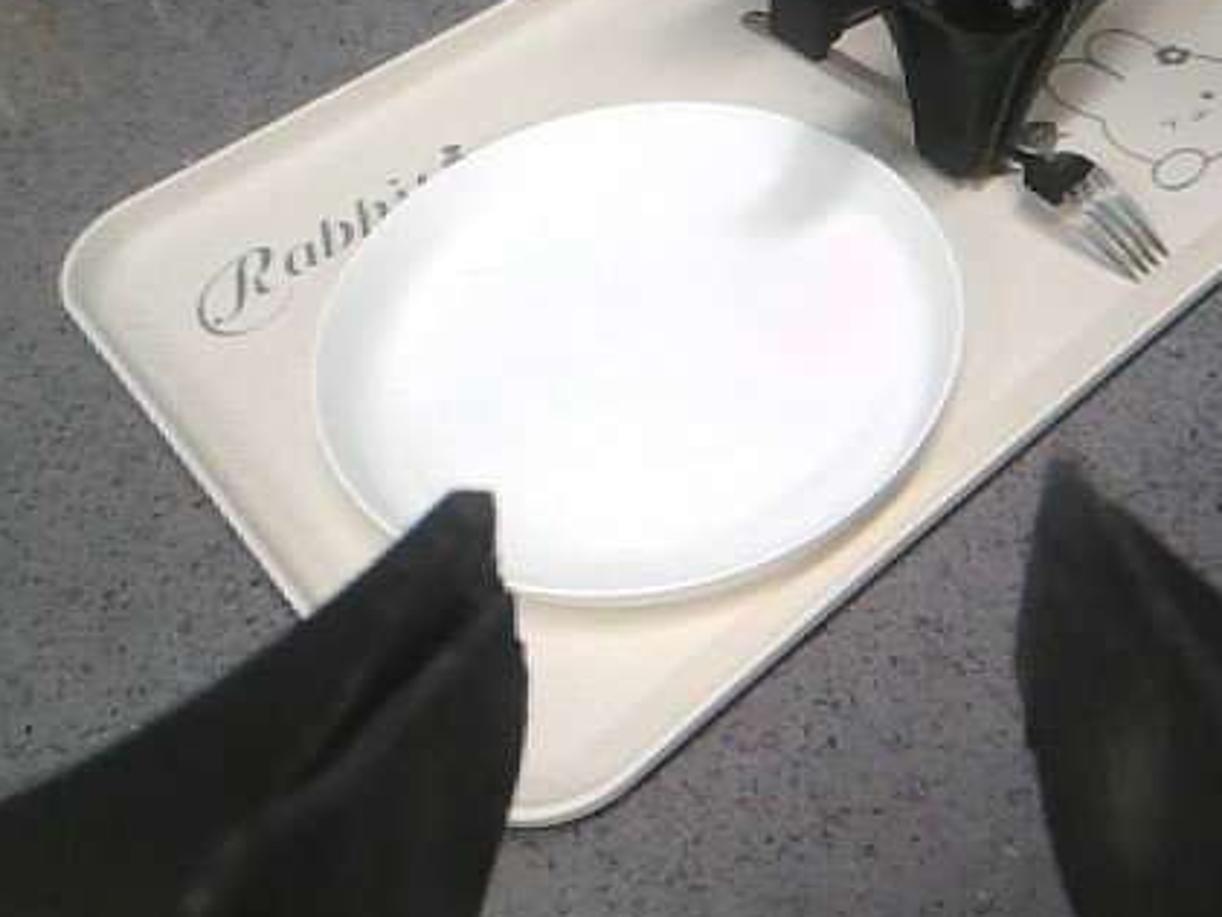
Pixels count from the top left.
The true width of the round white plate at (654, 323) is 0.18 m.
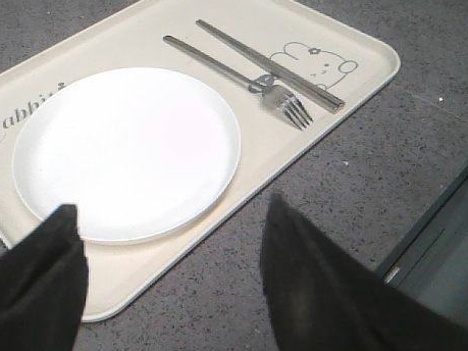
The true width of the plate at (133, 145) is 0.18 m.
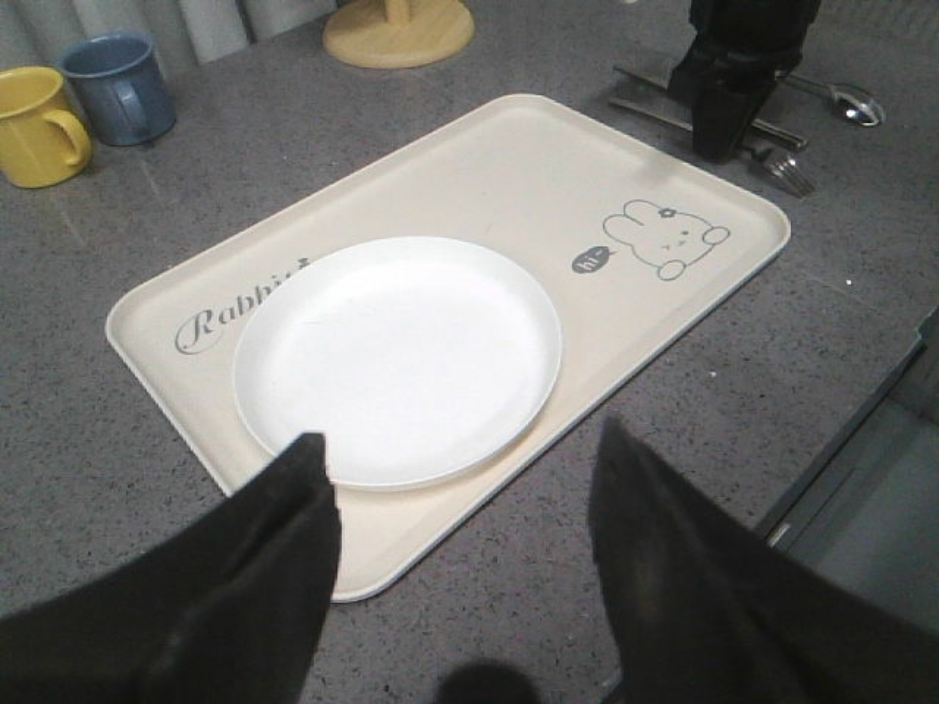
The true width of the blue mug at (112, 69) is 0.06 m.
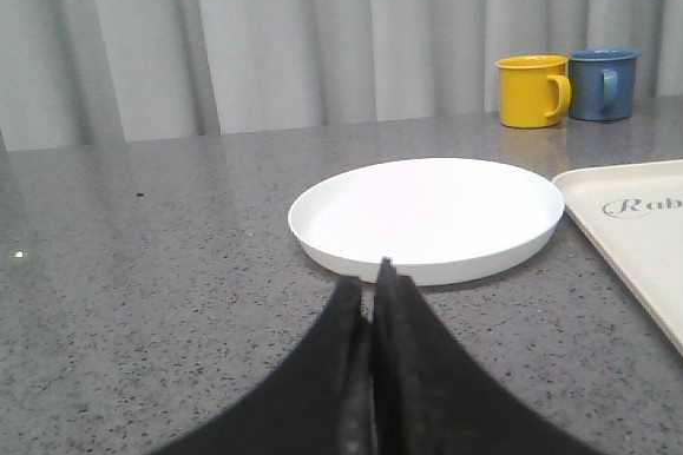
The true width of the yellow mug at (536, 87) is 0.08 m.
